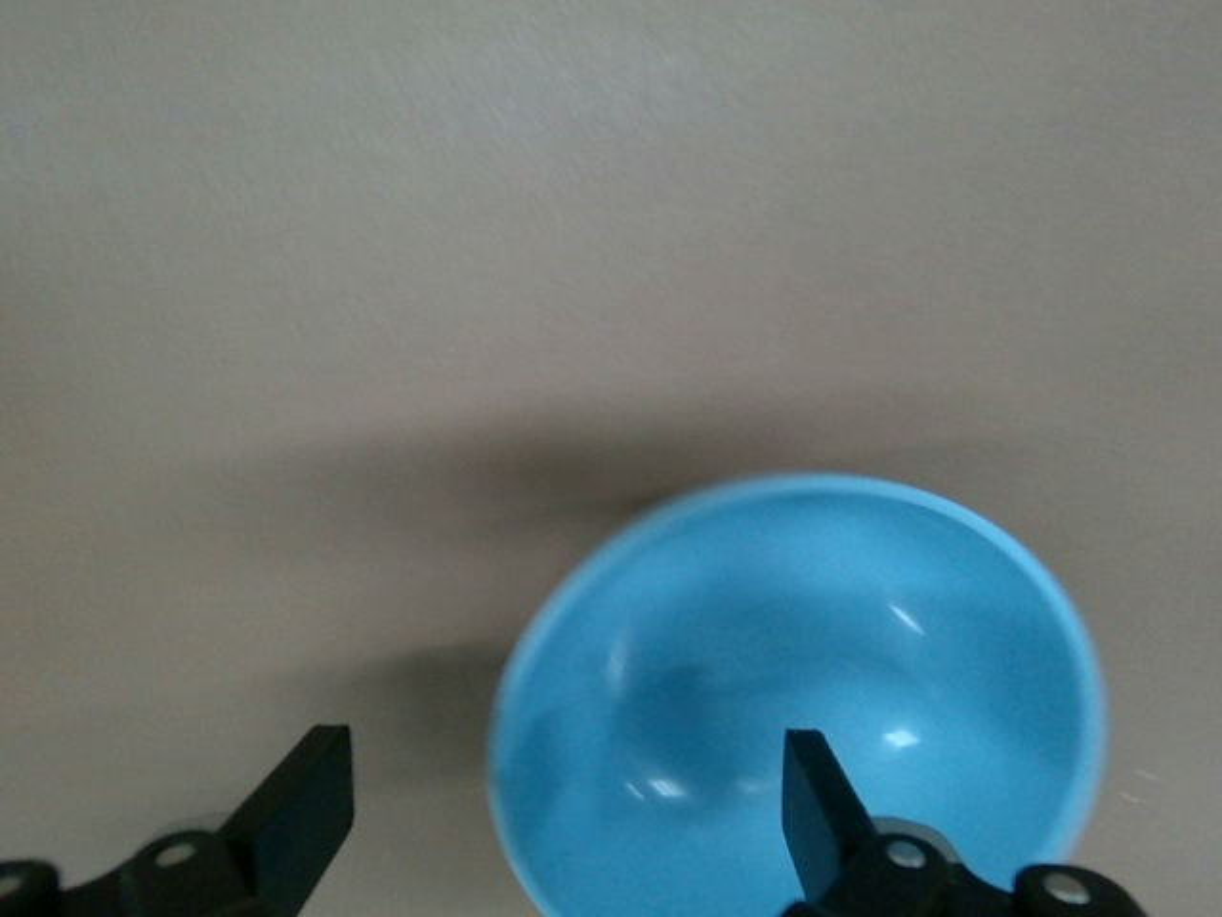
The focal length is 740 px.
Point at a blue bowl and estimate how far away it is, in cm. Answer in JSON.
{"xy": [860, 610], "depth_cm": 19.5}
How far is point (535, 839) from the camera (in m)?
0.167
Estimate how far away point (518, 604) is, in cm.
20.6
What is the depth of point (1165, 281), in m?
0.192
